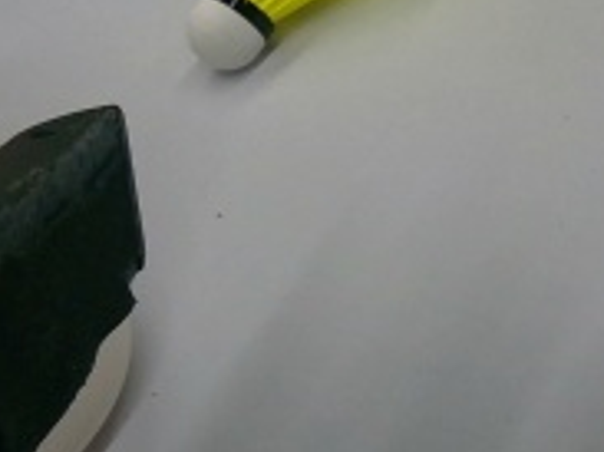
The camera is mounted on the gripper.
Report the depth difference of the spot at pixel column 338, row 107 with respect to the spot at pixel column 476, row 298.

6.1 cm.

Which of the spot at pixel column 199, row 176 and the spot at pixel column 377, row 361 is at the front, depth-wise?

The spot at pixel column 377, row 361.

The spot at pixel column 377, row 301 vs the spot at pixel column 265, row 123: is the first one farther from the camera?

No.

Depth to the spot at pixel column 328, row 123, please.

22.4 cm.

